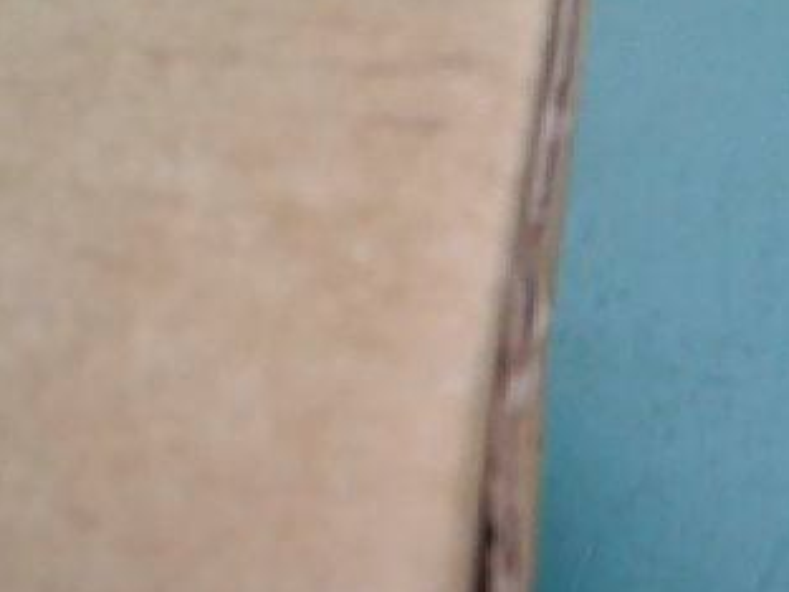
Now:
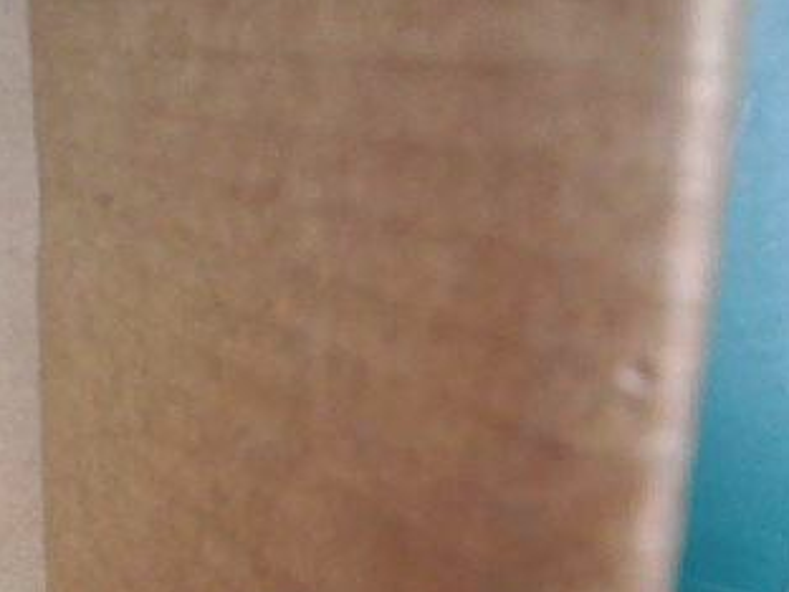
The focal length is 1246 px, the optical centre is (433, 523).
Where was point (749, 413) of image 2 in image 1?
out of view
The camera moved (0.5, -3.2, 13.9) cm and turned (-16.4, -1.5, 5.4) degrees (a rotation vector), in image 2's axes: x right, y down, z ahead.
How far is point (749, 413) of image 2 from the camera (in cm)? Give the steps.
Match in image 1: out of view, so can't triangulate
Depth by eye: about 16.5 cm
